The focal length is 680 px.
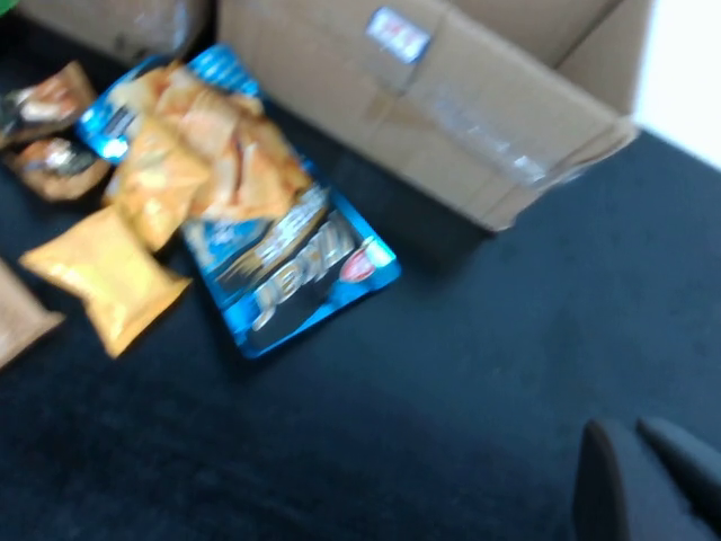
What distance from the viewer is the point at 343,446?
50.1cm

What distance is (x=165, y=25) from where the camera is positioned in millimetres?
502

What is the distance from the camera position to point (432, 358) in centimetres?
54.6

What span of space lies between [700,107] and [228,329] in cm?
49.7

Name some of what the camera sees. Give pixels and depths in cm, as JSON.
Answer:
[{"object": "blue chip bag", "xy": [282, 258], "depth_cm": 48.5}]

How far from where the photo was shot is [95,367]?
46.9 centimetres

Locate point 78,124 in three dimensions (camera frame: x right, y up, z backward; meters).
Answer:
(-0.200, 0.115, -0.492)

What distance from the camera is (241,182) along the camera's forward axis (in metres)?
0.502

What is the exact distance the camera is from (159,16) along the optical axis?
494mm

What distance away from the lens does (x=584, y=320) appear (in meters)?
0.603

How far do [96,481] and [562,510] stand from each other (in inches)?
13.53

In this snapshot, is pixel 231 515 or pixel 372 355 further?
pixel 372 355

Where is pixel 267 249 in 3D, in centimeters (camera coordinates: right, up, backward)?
(-6.5, 2.6, -48.9)

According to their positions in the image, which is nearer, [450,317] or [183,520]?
[183,520]

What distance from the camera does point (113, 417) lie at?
46.1 centimetres

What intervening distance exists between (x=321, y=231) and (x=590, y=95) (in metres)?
0.220

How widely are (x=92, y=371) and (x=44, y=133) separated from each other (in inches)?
6.96

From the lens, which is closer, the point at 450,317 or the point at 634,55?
the point at 634,55
